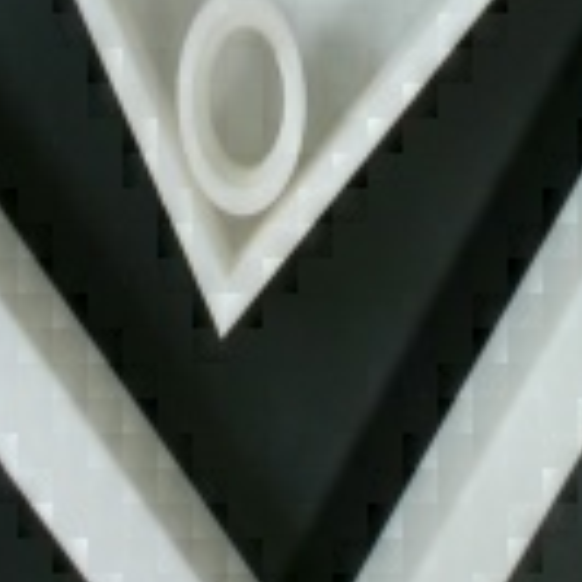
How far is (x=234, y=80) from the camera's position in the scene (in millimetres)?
204

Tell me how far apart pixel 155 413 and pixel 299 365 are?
0.046 m

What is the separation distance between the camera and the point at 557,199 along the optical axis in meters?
0.211

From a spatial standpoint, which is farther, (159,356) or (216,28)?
(159,356)

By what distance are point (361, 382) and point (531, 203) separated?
6.1 cm

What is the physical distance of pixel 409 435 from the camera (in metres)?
0.219

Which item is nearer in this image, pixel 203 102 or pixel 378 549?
pixel 203 102

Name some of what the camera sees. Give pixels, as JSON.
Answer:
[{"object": "round ring", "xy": [238, 94]}]

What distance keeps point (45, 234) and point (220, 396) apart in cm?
5.9

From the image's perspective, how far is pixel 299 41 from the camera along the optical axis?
0.203 metres

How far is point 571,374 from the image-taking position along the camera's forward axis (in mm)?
189

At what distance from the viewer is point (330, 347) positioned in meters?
0.215

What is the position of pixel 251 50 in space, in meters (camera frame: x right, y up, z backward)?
(-0.011, 0.040, -0.203)

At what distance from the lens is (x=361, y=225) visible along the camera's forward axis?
0.692ft

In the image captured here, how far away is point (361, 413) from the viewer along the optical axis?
21.8 centimetres

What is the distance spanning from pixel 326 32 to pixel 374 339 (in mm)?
55

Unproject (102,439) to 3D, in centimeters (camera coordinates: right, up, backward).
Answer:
(-5.2, -2.3, -19.3)
